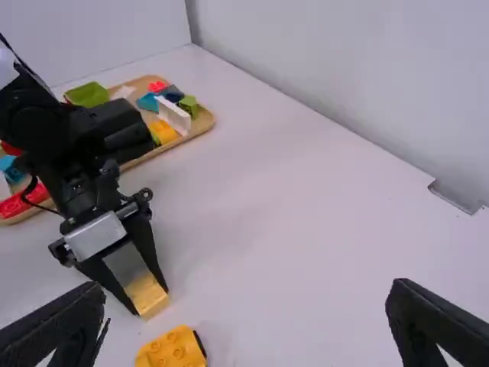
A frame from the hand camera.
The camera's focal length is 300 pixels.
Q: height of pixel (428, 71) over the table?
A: About 12.8 cm.
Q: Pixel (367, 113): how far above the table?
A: About 2.9 cm.
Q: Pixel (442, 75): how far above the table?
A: About 12.9 cm.
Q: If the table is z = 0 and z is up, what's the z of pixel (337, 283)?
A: About 0.0 cm.
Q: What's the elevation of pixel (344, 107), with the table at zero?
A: About 1.9 cm.
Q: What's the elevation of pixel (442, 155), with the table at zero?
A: About 2.3 cm.
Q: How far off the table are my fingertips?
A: About 22.6 cm.
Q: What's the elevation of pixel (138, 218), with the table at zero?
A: About 7.9 cm.
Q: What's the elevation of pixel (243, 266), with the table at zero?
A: About 0.0 cm.
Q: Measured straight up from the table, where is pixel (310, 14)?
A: About 15.3 cm.
